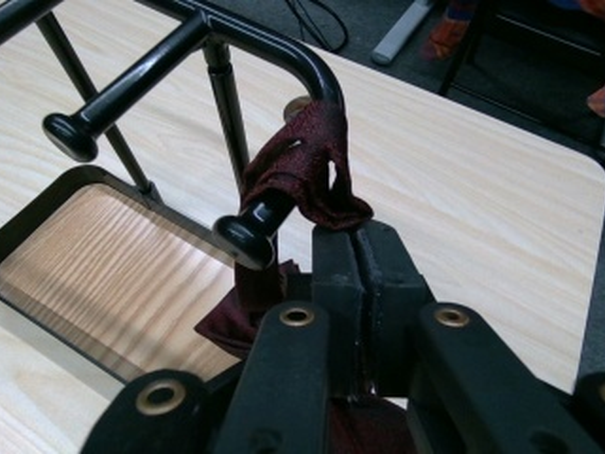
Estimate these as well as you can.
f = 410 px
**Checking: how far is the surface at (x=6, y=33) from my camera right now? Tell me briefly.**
About 110 millimeters from the camera.

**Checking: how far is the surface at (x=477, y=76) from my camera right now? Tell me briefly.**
About 1295 millimeters from the camera.

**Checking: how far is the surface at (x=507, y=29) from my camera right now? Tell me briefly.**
About 865 millimeters from the camera.

